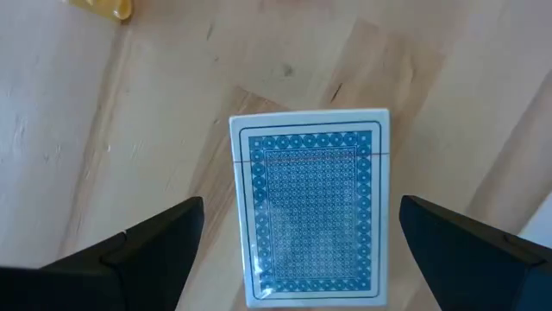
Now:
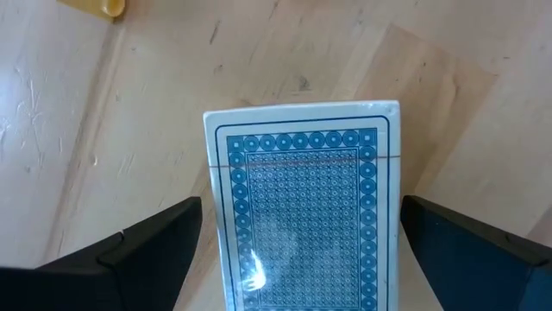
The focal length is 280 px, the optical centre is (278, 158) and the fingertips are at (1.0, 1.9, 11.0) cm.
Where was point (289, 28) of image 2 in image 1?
[274, 24]
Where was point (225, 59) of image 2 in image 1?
[221, 53]
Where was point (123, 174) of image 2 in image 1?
[135, 157]
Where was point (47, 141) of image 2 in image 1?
[64, 132]
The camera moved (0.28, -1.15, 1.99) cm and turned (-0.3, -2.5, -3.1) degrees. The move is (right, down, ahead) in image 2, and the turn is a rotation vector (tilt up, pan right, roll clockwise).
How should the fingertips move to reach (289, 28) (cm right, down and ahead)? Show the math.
Same point in image 1: (274, 24)
Lens distortion: small
With the camera's turn undone = (274, 24) rotated by (0.3, 2.5, 3.1) degrees = (294, 22)
Shift in y = 22 - 28 = -6 px, too small to triangulate
Depth by eye ≈ 10.6 cm
Right of the camera = (x - centre x) · depth / focal length = (289 - 278) · 10.6 / 280 = 0.4 cm
Down from the camera = (y - centre y) · depth / focal length = (28 - 158) · 10.6 / 280 = -4.9 cm
Offset = (right, down, depth) - fingertips = (0.4, -4.9, 10.6) - (1.0, 1.9, 11.0) = (-0.6, -6.8, -0.4) cm
Would closing now pinch that exact spot? no
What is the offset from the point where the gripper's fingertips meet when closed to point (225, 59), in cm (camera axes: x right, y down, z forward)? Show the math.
Same point in image 1: (221, 53)
Lens distortion: small
With the camera's turn undone = (221, 53) rotated by (0.3, 2.5, 3.1) degrees = (239, 50)
Shift in x = 239 - 225 = 14 px
Pixels from centre = 239 - 278 = -39 px
Depth = (focal length · move right - pixels from centre · move ahead) / shift = (280 · 0.28 - (-39) · 1.99) / 14 = (78.4 - (-77.61)) / 14 = 156.01 / 14 = 11.1 cm
Right of the camera = (x - centre x) · depth / focal length = (225 - 278) · 11.1 / 280 = -2.1 cm
Down from the camera = (y - centre y) · depth / focal length = (59 - 158) · 11.1 / 280 = -3.9 cm
Offset = (right, down, depth) - fingertips = (-2.1, -3.9, 11.1) - (1.0, 1.9, 11.0) = (-3.1, -5.8, 0.1) cm
Would closing now pinch that exact spot? no
